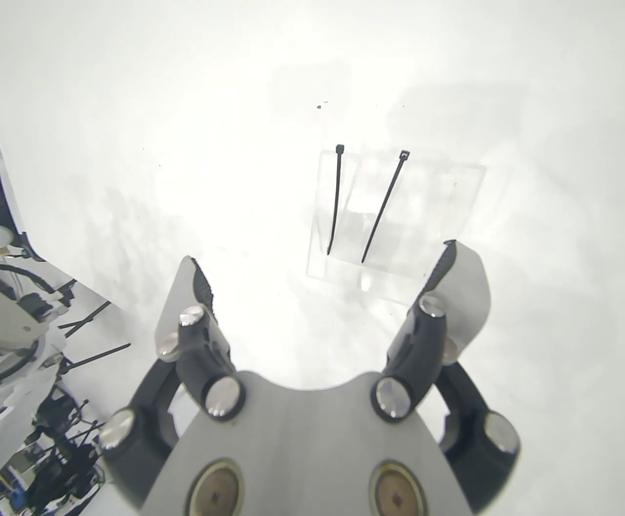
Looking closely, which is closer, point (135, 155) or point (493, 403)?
point (493, 403)

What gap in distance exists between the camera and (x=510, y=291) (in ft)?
0.525

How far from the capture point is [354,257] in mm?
193

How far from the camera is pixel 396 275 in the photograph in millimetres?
185

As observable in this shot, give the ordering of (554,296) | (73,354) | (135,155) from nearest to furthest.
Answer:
(554,296), (135,155), (73,354)

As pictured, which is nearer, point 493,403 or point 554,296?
point 554,296

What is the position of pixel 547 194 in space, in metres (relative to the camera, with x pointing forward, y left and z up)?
(0.136, -0.142, 0.032)

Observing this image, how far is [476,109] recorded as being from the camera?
134 mm

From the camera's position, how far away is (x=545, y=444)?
18.2cm

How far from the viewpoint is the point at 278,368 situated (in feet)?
0.887

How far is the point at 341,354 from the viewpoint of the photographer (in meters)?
0.229

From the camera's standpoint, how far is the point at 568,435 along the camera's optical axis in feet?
0.568

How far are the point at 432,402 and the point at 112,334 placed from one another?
2912 millimetres

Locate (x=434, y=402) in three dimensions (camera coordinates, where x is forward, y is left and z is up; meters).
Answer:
(0.205, -0.110, -0.146)

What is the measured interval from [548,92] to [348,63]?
0.117 meters

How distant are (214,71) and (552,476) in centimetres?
45.5

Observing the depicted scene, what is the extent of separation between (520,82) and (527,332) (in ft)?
0.546
